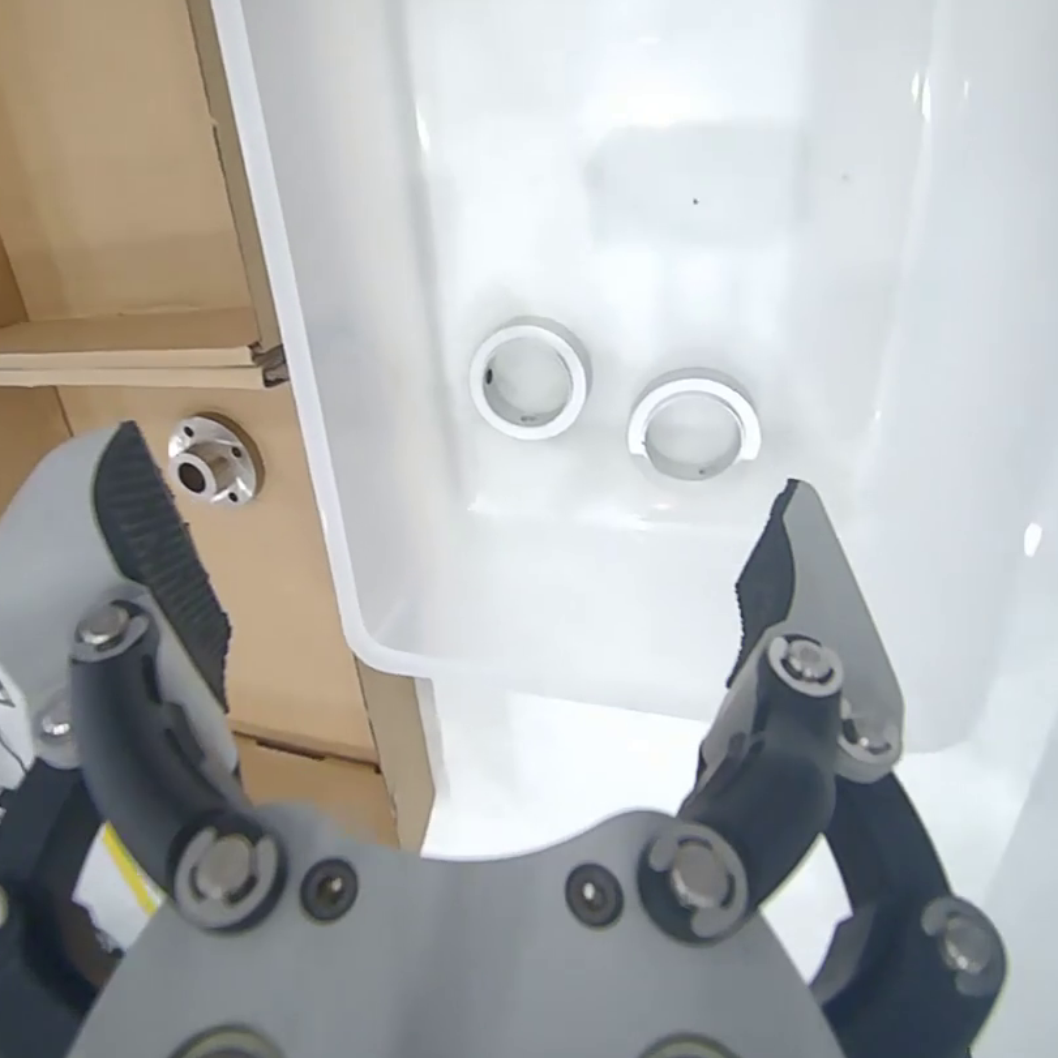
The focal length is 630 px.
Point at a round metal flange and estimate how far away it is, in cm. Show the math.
Position in the image: (211, 454)
Edges: (214, 416), (214, 504)
Size in pixels = 504 − 416 = 88 px
Actual size ≈ 4.6 cm
Depth = focal length × actual size ÷ size in pixels = 630 × 4.6 ÷ 88 = 32.9 cm
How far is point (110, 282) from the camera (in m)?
0.319
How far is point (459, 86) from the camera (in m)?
0.227
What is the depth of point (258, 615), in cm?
38.4
